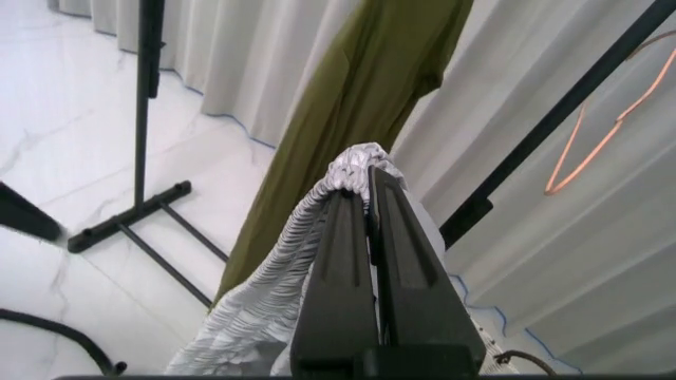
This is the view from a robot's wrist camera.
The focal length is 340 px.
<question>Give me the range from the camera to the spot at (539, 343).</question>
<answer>Roughly 1.355 metres.</answer>
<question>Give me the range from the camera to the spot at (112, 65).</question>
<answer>Roughly 1.493 metres.</answer>
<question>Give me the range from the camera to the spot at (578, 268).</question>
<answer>Roughly 1.108 metres.</answer>
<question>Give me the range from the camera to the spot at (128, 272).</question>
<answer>Roughly 0.940 metres.</answer>
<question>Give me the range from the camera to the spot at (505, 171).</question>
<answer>Roughly 0.500 metres.</answer>
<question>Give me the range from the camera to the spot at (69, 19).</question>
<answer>Roughly 1.580 metres.</answer>
